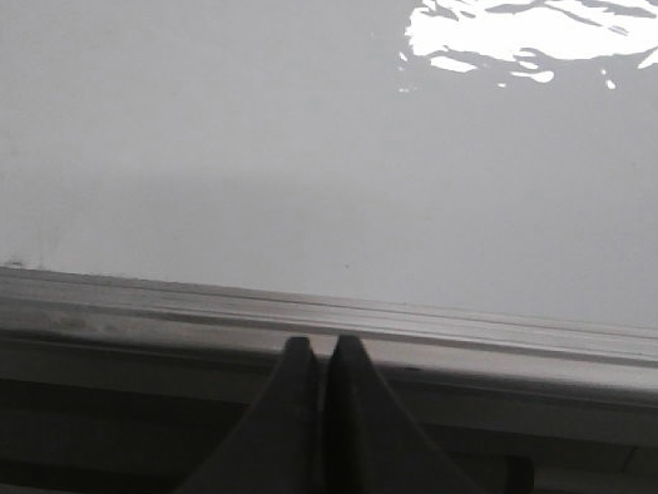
The camera sees the surface at (613,210) at a depth of 18.9 centimetres.
The surface at (424,380) lies at a distance from the surface at (550,161) of about 7.8 centimetres.
From the viewpoint of this photo, the surface at (550,161) is 19.1 centimetres away.
Seen from the camera, the surface at (595,102) lies at a depth of 19.2 centimetres.
From the lens, the surface at (315,307) is about 19.0 centimetres away.
The surface at (623,252) sits 18.8 centimetres from the camera.
